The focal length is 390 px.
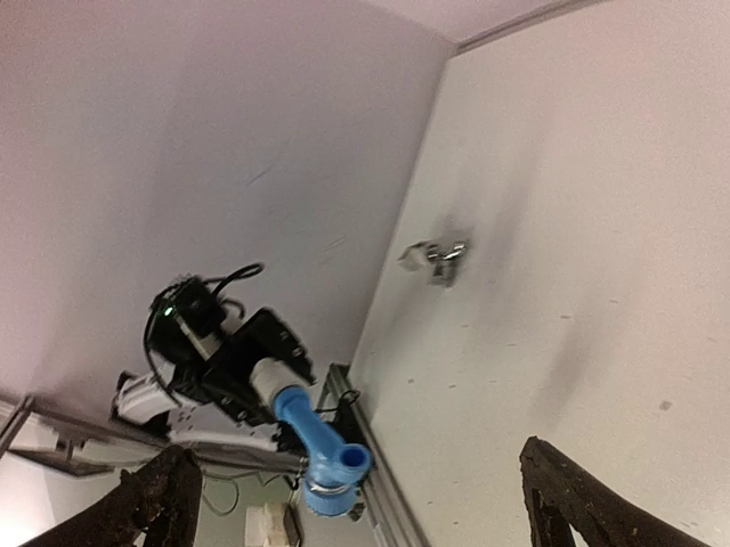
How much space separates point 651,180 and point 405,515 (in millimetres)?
510

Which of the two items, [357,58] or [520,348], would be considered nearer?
[520,348]

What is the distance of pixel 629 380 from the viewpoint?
25.7 centimetres

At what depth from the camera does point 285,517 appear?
952 millimetres

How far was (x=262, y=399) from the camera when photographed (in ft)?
0.944

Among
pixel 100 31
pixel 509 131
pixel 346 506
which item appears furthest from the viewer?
pixel 100 31

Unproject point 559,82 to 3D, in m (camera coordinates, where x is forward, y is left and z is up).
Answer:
(0.405, -0.252, 0.238)

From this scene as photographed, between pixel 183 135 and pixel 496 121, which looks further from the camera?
pixel 183 135

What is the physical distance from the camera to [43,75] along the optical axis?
53.4 centimetres

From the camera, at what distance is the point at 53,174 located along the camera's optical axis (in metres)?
0.597

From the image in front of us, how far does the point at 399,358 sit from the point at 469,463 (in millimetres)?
258

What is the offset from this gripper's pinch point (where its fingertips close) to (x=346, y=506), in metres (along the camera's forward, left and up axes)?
(0.143, 0.010, -0.108)

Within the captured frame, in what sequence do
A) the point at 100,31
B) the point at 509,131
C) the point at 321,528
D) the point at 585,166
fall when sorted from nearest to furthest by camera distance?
the point at 585,166, the point at 509,131, the point at 100,31, the point at 321,528

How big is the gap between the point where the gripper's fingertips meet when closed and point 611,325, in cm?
29.2

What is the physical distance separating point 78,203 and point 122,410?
409mm

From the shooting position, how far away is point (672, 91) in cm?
25.0

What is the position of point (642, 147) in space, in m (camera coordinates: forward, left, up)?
(0.282, -0.262, 0.116)

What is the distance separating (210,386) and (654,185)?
42.0 centimetres

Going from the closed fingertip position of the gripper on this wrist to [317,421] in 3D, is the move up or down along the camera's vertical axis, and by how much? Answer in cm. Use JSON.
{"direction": "down", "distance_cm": 4.7}

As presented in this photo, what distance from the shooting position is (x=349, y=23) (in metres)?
0.656

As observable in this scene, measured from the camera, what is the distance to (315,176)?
0.727 meters

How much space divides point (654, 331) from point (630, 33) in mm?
314

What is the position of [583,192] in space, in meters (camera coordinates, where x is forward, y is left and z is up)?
(0.350, -0.231, 0.084)

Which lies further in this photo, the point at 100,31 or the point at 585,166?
the point at 100,31

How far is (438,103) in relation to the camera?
738 mm

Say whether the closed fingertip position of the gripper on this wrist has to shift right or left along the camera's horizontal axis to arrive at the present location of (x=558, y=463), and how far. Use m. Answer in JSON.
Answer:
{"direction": "right", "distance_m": 0.045}

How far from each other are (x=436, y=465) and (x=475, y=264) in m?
0.273
